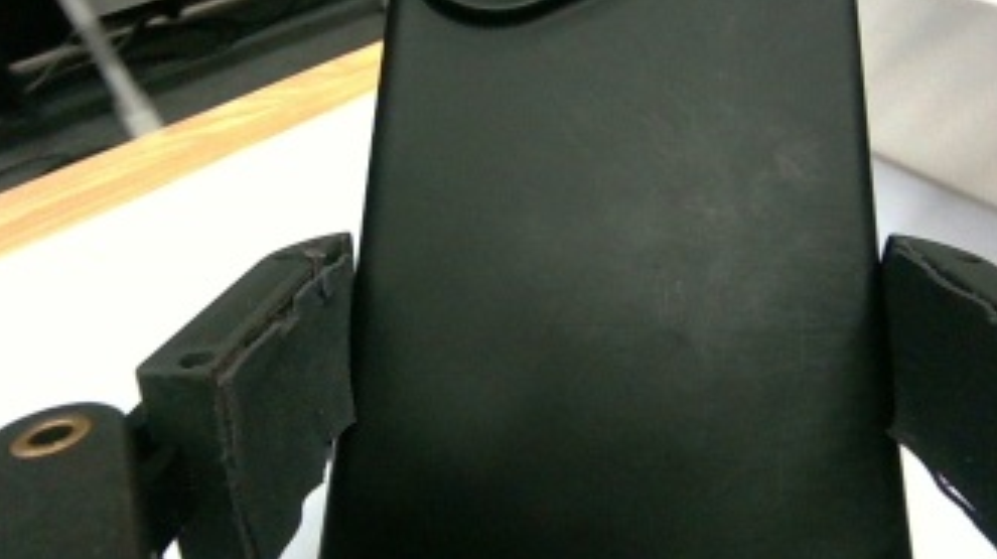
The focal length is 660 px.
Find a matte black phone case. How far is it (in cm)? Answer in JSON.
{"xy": [617, 451], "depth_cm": 8.3}
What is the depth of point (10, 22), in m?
1.449
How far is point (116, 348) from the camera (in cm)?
27.8
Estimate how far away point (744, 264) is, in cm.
8.8
